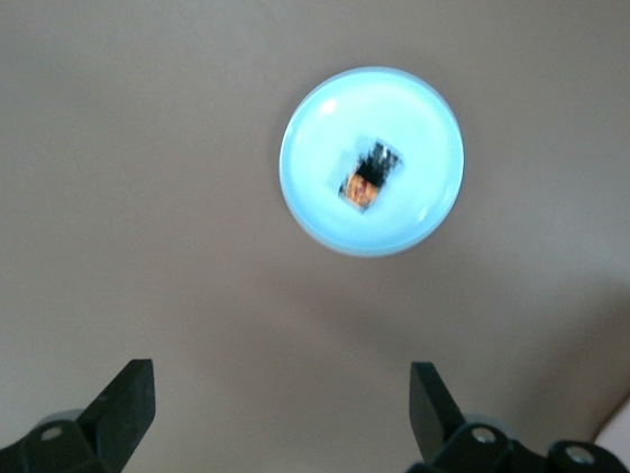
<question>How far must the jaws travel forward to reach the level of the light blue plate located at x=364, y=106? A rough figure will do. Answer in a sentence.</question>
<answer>The axial distance from the jaws to the light blue plate located at x=364, y=106 is 29 cm.</answer>
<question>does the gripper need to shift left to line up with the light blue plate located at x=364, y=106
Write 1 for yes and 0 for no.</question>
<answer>0</answer>
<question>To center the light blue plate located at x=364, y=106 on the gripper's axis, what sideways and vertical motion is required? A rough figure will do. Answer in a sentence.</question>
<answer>The alignment correction needed for the light blue plate located at x=364, y=106 in the gripper's frame is 7 cm to the right and 15 cm up.</answer>
